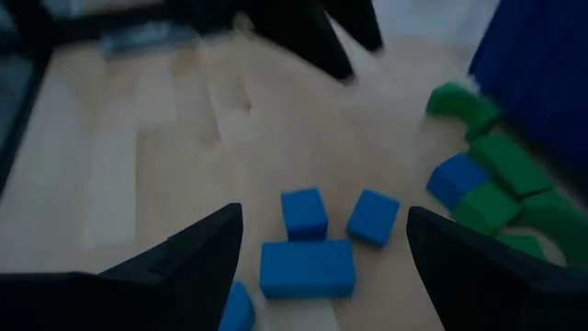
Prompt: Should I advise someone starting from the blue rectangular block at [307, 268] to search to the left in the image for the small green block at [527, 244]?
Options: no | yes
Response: no

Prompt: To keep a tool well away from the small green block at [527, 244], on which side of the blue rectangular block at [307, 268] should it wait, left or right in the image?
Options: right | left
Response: left

